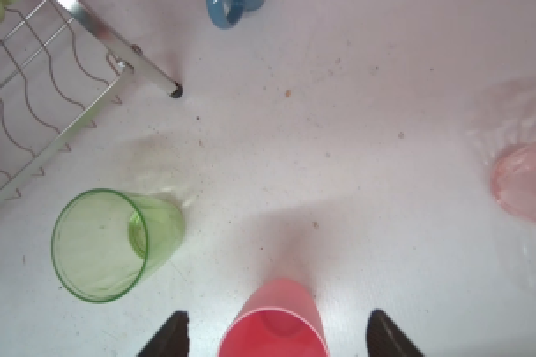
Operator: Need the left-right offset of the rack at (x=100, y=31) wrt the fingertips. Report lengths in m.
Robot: Maybe 0.122m to the left.
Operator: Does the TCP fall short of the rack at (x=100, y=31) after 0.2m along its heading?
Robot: No
